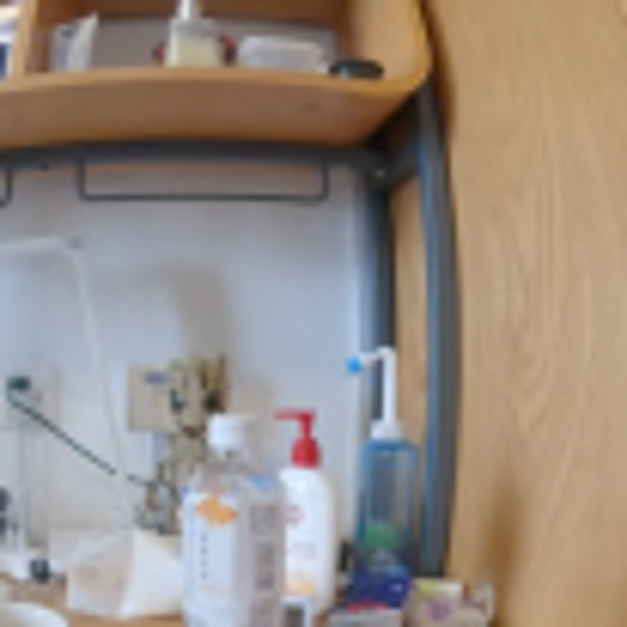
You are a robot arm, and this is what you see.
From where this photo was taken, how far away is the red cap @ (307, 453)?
19.1 in or so.
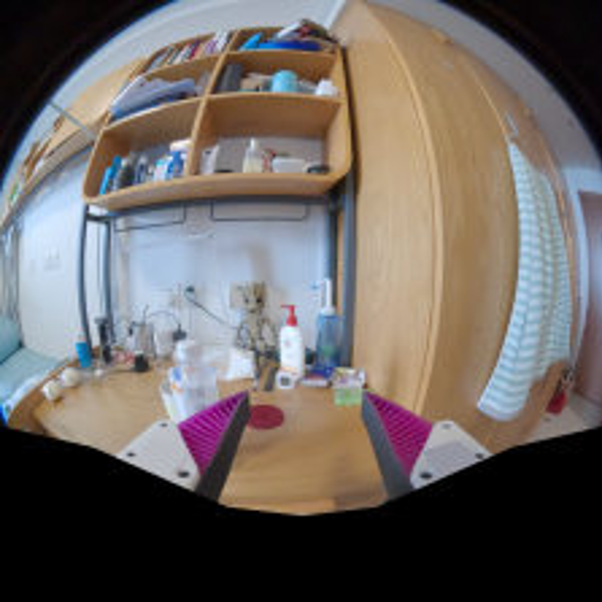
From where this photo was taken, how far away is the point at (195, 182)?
19.0 in or so.
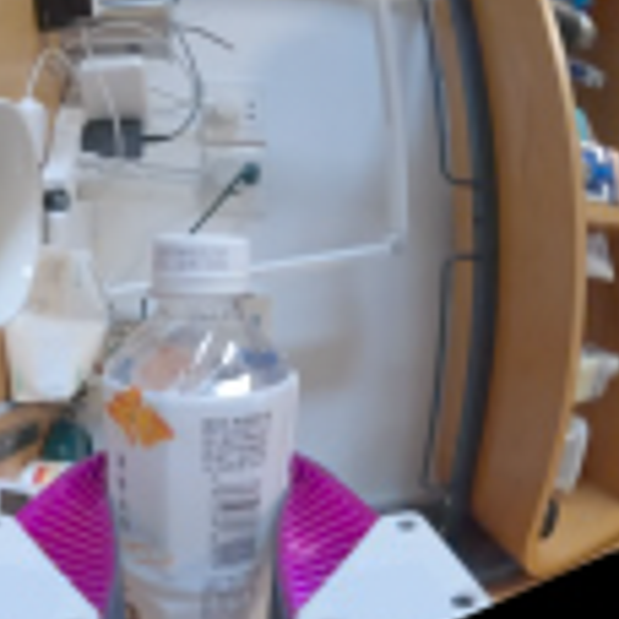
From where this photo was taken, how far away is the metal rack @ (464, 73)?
20.7 in or so.
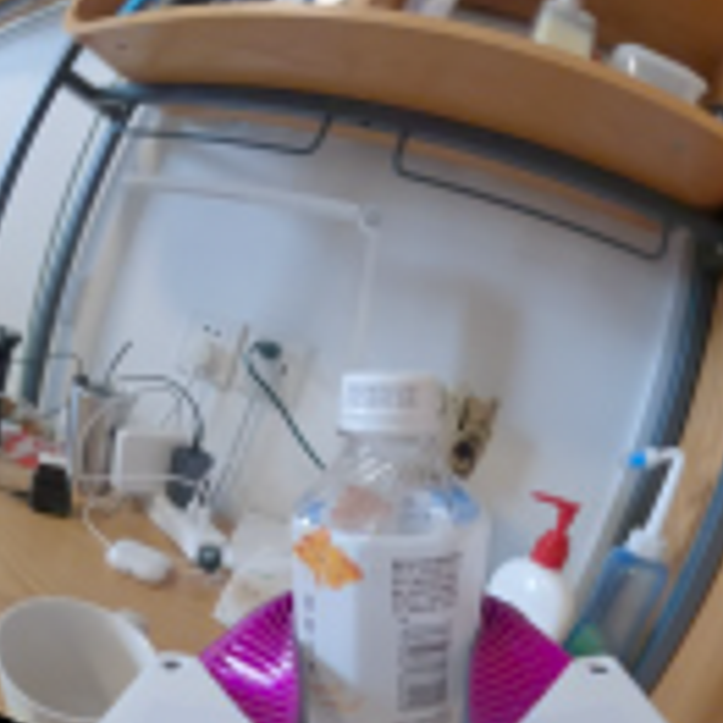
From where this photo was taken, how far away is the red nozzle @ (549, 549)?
12.3 in or so.
